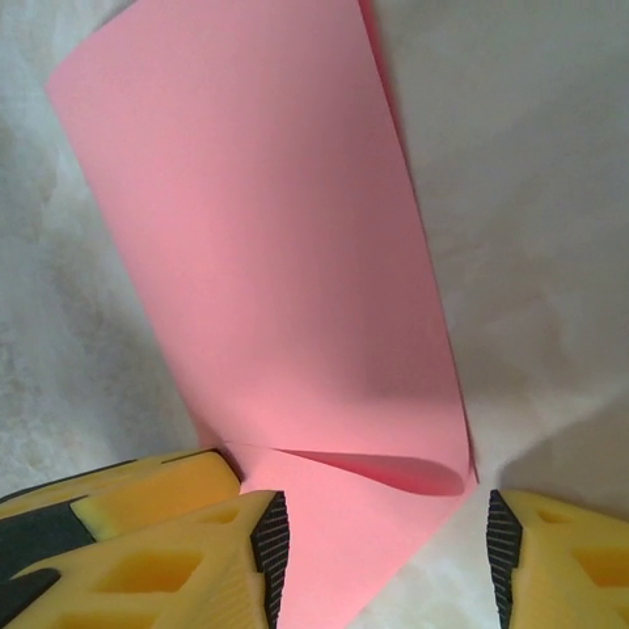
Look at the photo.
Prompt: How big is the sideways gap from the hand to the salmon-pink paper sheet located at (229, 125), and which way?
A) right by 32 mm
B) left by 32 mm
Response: B)

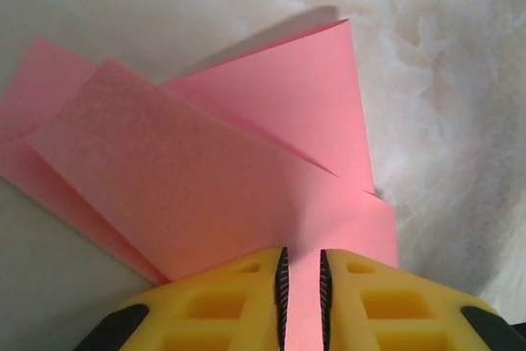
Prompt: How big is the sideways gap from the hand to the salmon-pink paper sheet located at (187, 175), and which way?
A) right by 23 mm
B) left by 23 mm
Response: B)

